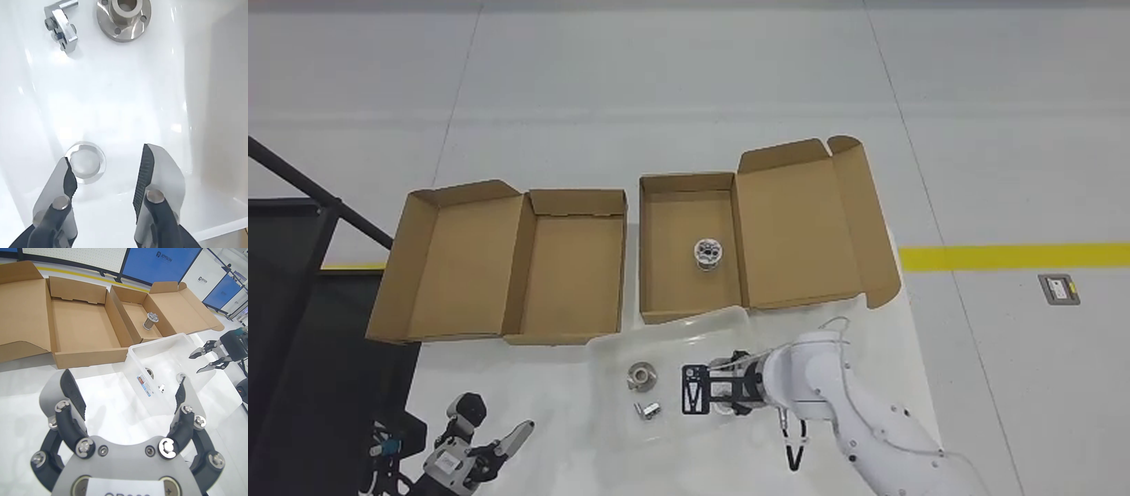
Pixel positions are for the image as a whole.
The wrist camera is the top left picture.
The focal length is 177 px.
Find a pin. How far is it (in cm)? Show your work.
Position in the image: (62, 26)
Edge pixels: (61, 0), (61, 48)
Apparent size = 48 − 0 = 48 px
Actual size ≈ 4.4 cm
Depth = focal length × actual size ÷ apparent size = 177 × 4.4 ÷ 48 = 16.2 cm
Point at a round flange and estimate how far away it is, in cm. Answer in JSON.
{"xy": [124, 11], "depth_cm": 16.2}
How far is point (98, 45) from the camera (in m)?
0.19
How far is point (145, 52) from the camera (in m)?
0.19
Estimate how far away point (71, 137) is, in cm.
20.7
